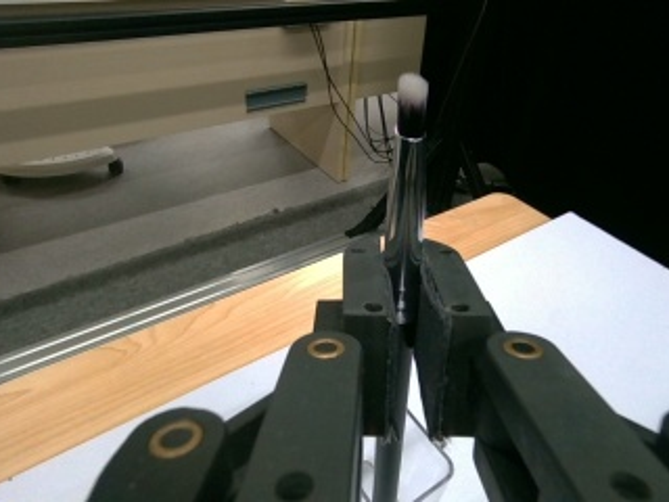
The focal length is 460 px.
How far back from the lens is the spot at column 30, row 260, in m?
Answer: 1.35
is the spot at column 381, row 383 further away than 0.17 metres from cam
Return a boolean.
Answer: false
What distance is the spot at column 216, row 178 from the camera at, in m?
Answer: 1.75
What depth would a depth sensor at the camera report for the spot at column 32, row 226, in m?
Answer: 1.47
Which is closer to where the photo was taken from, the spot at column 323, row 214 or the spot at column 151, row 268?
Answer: spot at column 151, row 268
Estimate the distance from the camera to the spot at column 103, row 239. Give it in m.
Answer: 1.44
